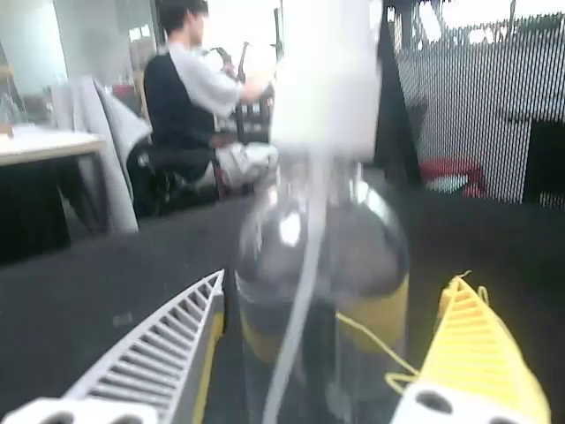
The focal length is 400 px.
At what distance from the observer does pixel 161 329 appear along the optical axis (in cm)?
9.9

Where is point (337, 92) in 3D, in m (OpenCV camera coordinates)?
(0.015, -0.026, 0.091)

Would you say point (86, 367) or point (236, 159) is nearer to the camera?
point (86, 367)

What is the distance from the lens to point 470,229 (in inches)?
13.30

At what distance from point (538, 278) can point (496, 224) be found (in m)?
0.10

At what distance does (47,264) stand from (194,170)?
1.20 m

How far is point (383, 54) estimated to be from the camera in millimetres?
416

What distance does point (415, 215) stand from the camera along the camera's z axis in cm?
37.8

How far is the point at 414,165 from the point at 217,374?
36.4 centimetres

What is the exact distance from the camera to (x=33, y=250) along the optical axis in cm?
117.9

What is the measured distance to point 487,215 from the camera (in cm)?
36.7

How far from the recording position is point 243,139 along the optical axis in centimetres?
169.4

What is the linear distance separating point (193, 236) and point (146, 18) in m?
2.29

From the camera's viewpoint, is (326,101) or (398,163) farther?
(398,163)

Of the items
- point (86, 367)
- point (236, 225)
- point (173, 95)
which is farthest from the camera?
point (173, 95)

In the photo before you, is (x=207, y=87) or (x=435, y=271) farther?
(x=207, y=87)

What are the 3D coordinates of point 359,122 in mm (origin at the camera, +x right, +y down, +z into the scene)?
(21, -20, 94)

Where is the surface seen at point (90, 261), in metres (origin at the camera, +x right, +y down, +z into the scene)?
(-0.144, 0.043, 0.321)

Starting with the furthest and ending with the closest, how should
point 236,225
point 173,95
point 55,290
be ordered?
point 173,95 → point 236,225 → point 55,290

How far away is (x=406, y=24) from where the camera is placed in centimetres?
36.8

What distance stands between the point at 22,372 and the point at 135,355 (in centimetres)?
15.3

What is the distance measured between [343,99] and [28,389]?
0.642ft

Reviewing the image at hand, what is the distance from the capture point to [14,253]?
3.865 ft
